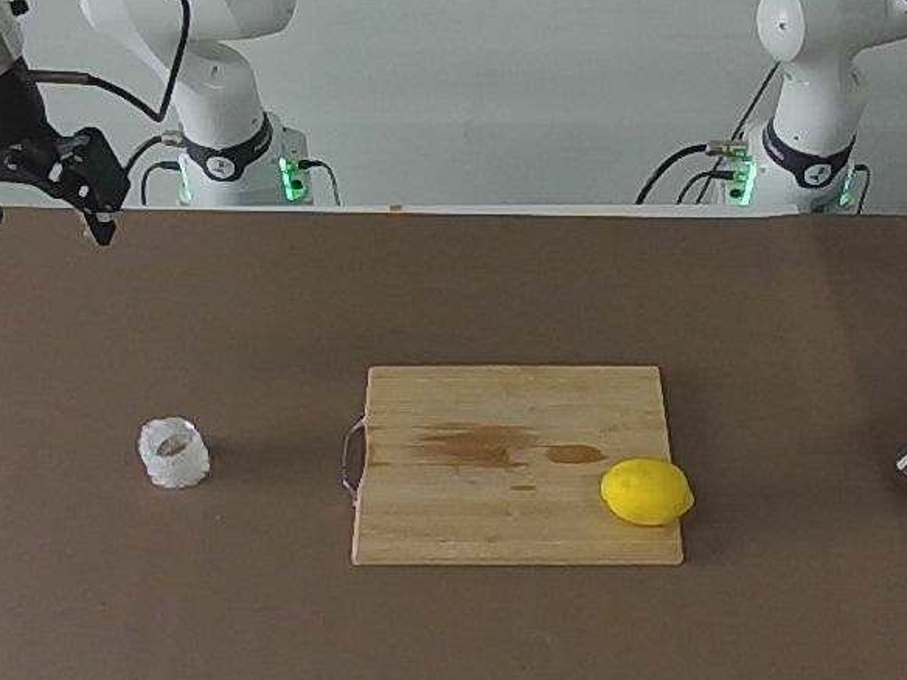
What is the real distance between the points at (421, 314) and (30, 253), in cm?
50.7
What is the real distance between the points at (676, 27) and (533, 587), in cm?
120.9
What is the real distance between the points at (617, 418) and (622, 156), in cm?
106.5
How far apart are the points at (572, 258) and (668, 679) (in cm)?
54.6
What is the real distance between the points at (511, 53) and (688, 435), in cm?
100.9
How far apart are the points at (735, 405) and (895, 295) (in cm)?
27.3
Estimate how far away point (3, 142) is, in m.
0.623
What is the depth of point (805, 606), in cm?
93.4
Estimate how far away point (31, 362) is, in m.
1.099
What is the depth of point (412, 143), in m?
1.943
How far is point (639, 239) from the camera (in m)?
1.231
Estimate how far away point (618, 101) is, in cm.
186.5
